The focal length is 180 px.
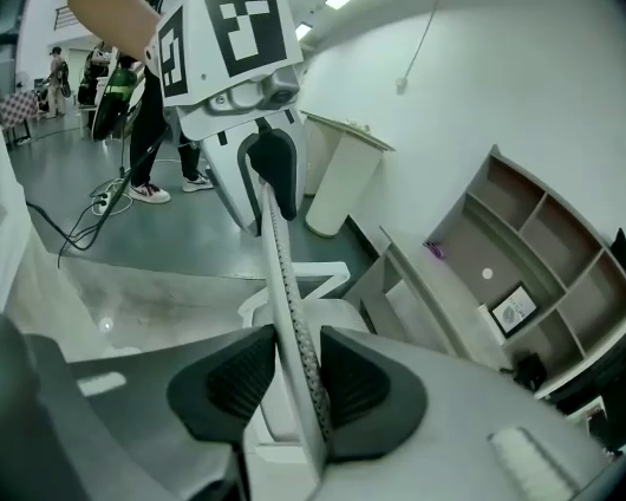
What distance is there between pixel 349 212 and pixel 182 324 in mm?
1257

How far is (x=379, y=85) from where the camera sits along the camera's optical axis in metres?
1.264

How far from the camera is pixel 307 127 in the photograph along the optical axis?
1.404m

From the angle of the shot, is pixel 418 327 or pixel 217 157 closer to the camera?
pixel 217 157

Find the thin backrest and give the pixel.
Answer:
(280,268)

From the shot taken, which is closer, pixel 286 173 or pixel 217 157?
pixel 217 157

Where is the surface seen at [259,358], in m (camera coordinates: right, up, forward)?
(-0.027, -0.056, 0.082)

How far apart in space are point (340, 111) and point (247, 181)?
2.384 meters

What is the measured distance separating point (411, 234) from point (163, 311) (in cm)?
136.6

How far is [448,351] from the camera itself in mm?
485

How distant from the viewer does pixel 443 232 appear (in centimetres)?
84.9

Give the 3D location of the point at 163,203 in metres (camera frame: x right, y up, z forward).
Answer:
(-0.965, 0.295, 0.907)

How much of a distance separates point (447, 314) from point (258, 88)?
2.302ft

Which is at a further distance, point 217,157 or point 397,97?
point 397,97

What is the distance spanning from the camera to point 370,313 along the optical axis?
3.238 ft

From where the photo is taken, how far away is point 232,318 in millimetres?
880

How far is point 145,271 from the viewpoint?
59.3 centimetres

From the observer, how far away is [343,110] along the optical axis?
5.845 feet
